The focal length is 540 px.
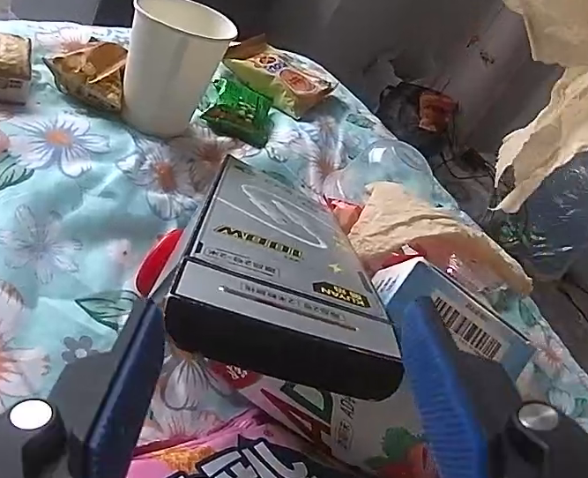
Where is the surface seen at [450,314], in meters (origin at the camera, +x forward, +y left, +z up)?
(0.223, -0.066, -0.033)

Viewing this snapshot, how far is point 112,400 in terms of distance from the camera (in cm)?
8.6

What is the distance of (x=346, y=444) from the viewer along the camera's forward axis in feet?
0.789

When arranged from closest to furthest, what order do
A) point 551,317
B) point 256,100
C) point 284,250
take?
point 284,250, point 256,100, point 551,317

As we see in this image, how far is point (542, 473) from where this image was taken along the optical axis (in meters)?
0.068

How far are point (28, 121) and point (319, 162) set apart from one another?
23.0 centimetres

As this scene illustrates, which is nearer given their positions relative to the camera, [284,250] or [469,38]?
[284,250]

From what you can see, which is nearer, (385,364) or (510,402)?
(510,402)

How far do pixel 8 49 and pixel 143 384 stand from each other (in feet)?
1.007

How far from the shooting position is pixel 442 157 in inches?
61.60

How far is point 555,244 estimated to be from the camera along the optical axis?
1551 millimetres

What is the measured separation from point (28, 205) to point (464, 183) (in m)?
1.469

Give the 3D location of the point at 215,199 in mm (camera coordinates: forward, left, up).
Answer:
(257, 37, 18)

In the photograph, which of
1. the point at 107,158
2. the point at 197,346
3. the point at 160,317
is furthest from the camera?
the point at 107,158

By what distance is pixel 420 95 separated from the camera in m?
1.521

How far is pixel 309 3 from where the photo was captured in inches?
54.84

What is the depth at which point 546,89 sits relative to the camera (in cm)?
162.7

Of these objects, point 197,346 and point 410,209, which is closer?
point 197,346

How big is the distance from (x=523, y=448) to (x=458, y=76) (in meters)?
1.677

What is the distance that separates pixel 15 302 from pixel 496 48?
1590 millimetres

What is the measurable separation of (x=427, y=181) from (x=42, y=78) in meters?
0.357

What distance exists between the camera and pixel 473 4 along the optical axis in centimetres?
166.8

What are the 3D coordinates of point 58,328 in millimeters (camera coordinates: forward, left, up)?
(234, 108, -44)
